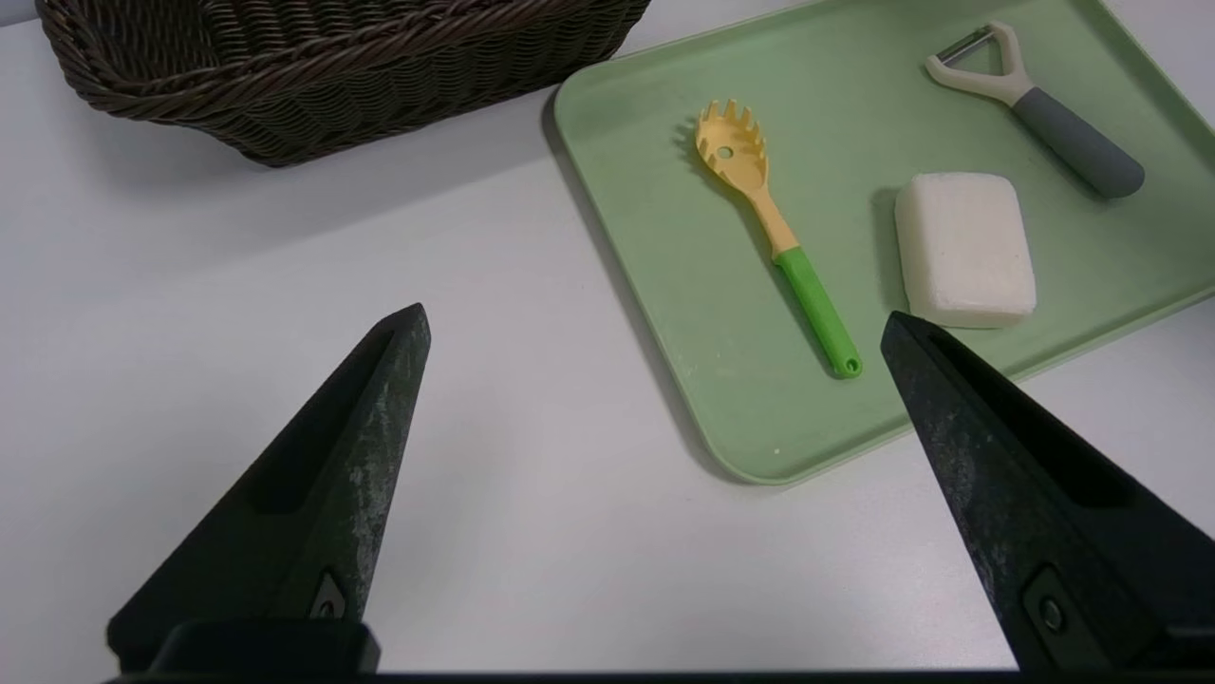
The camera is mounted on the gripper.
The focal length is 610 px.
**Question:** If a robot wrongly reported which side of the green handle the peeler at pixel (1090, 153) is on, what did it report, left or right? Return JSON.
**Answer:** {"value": "left"}

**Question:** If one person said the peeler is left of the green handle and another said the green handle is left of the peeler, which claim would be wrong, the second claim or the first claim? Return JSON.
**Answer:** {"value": "the first claim"}

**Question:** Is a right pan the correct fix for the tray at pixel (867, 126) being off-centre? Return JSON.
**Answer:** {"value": "yes"}

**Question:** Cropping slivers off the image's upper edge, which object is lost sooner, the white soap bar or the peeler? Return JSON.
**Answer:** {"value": "the peeler"}

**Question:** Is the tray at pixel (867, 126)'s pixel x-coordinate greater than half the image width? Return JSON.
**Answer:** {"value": "yes"}

